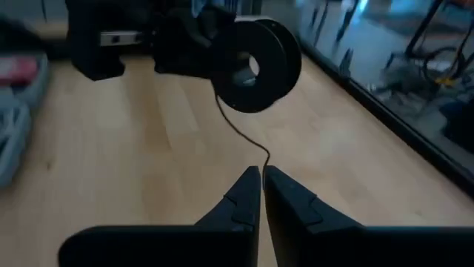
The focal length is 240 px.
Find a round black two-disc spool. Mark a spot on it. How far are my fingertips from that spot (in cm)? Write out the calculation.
Where the fingertips would meet: pixel (263, 175), depth ≈ 10.9 cm
Round black two-disc spool: pixel (249, 92), depth ≈ 19.4 cm
Ahead = object depth − fingertip depth = 19.4 − 10.9 = 8.5 cm
Right of the fingertips ≈ -0.3 cm
Down from the fingertips ≈ -5.2 cm
Straight-line distance = √(ahead² + right² + down²) = √(8.5² + (-0.3)² + (-5.2)²) = 10.0 cm
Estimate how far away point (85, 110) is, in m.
0.336
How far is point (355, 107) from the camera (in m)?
0.427
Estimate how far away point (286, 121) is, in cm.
37.7
